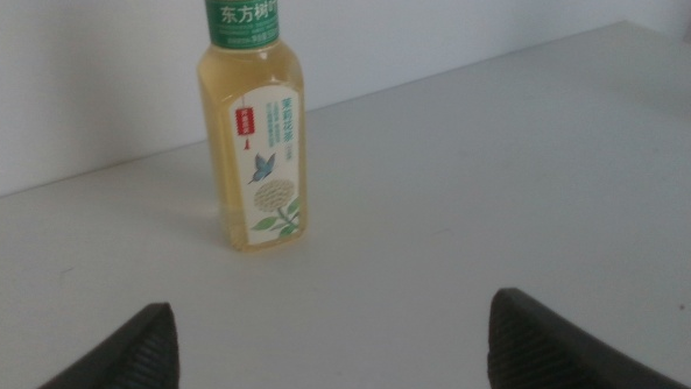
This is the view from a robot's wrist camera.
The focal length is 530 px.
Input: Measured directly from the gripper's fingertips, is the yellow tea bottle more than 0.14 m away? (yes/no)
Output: Yes
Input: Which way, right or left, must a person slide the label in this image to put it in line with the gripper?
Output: Right
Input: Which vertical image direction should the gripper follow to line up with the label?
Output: Up
